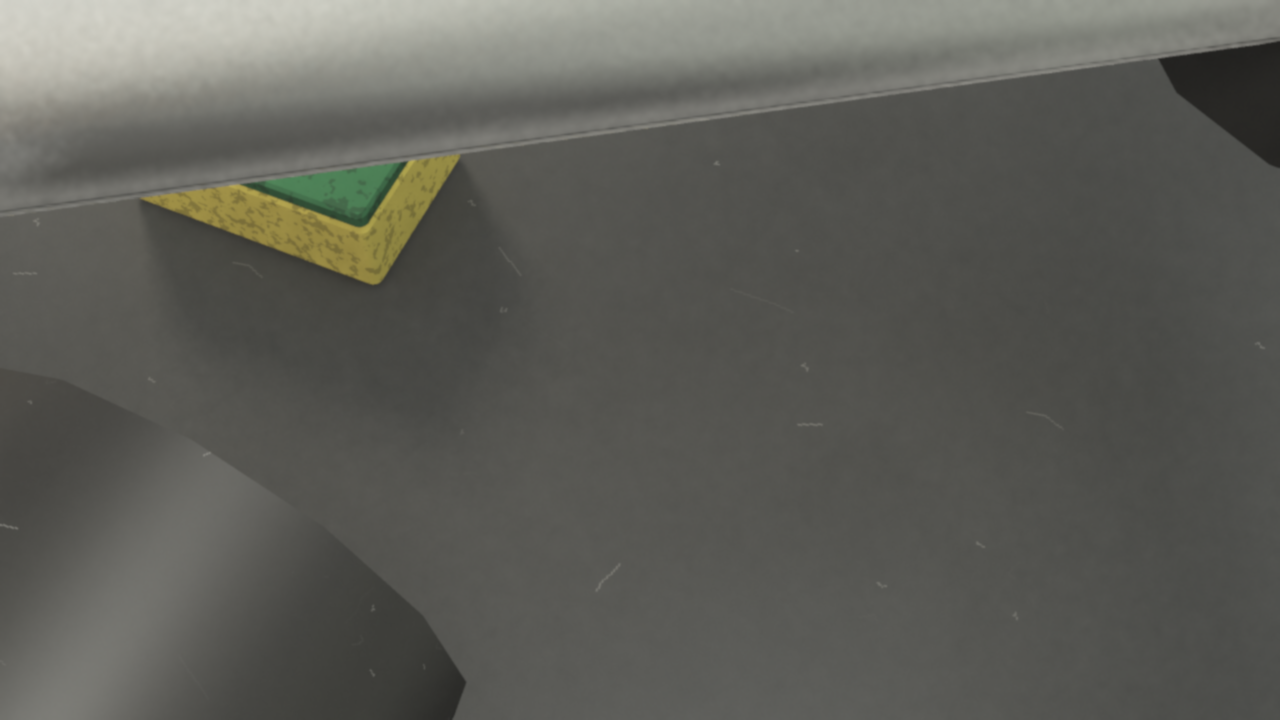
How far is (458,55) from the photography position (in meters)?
0.182

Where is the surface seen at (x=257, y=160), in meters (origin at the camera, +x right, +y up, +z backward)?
(-0.045, 0.023, -0.189)

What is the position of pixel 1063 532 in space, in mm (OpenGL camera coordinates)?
(117, -47, -443)

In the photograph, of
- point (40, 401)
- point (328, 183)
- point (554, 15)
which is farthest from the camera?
point (328, 183)

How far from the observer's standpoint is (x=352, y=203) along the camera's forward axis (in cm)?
45.8

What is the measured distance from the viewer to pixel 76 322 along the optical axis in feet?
1.574

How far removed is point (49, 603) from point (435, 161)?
1.019 ft

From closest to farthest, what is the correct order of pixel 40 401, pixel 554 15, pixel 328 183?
pixel 554 15 → pixel 40 401 → pixel 328 183

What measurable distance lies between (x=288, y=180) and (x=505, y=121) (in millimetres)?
281

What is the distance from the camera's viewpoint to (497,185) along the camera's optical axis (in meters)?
0.507

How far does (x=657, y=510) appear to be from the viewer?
44.6 centimetres

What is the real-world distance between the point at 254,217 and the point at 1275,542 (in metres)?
0.307

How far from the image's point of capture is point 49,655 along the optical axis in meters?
0.193

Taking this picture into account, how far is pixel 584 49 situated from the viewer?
187mm

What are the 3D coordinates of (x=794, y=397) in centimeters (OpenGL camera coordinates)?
(4.5, -1.1, -46.6)

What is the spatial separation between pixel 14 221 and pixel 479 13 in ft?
1.198

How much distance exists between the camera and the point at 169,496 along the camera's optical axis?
20.4 cm

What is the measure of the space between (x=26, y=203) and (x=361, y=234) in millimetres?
279

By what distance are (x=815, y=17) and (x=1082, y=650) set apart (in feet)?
0.903

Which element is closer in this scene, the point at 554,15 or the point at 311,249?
the point at 554,15

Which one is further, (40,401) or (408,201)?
(408,201)

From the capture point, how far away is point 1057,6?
0.206m
